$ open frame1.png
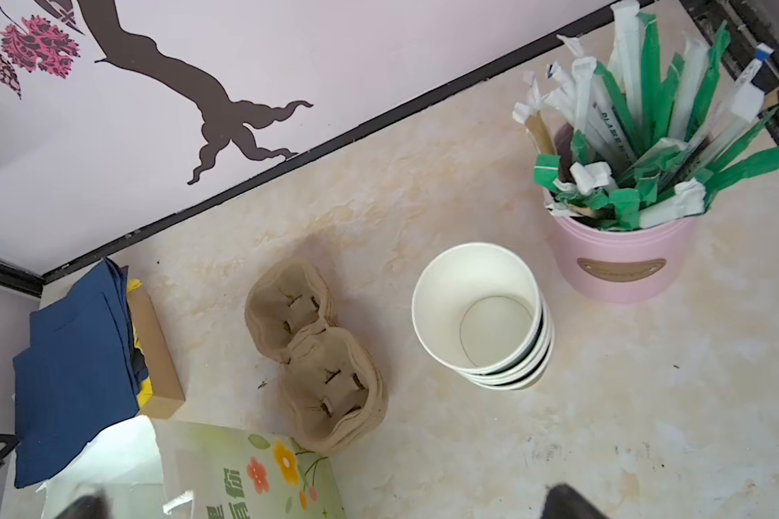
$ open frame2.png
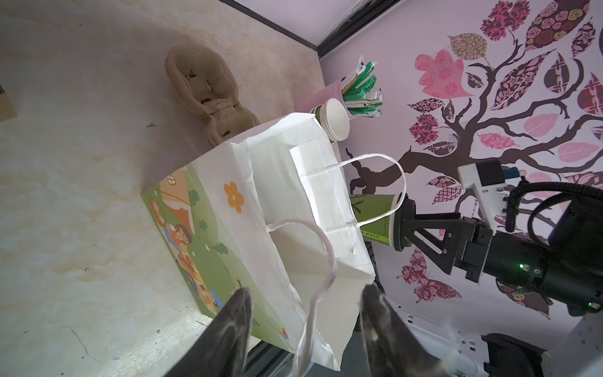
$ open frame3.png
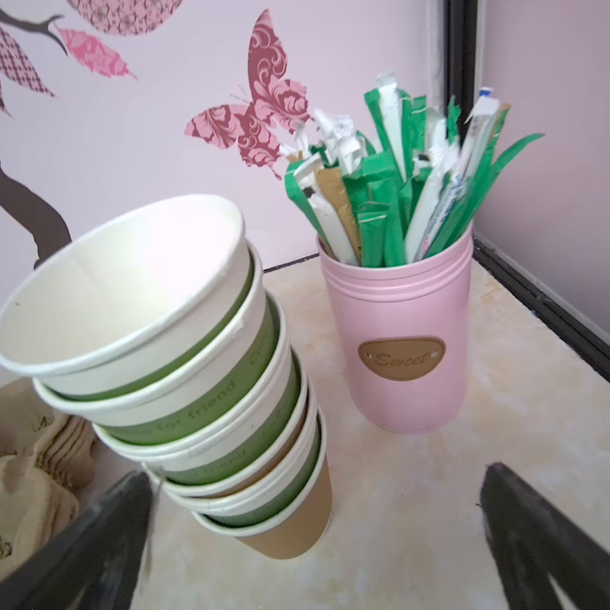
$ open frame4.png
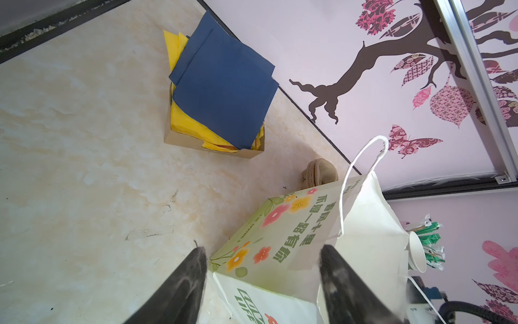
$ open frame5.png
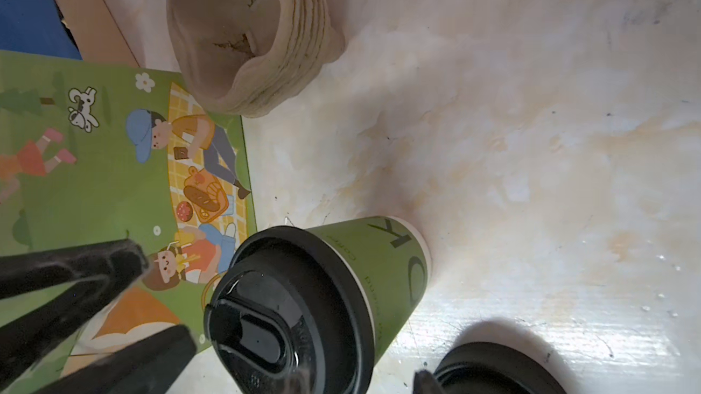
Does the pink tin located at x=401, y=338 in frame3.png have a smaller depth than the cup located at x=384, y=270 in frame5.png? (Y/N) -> N
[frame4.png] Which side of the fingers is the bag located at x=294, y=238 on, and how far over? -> right: 4.5 centimeters
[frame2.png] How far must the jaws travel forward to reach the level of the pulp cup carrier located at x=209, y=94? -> 37.0 centimeters
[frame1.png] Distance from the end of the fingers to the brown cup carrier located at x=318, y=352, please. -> 40.6 centimeters
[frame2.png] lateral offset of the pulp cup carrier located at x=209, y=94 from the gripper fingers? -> left: 17.8 centimeters
